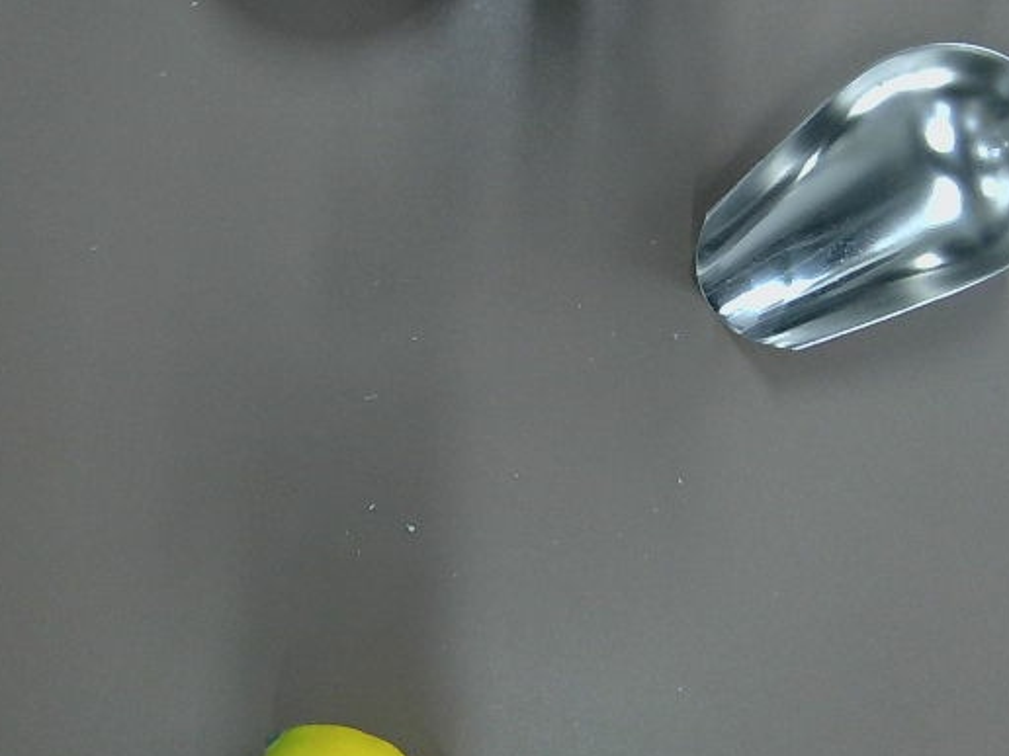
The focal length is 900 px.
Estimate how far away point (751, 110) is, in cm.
40.3
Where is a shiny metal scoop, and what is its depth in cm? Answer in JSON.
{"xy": [921, 180], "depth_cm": 36.8}
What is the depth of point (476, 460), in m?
0.39
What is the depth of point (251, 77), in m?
0.42
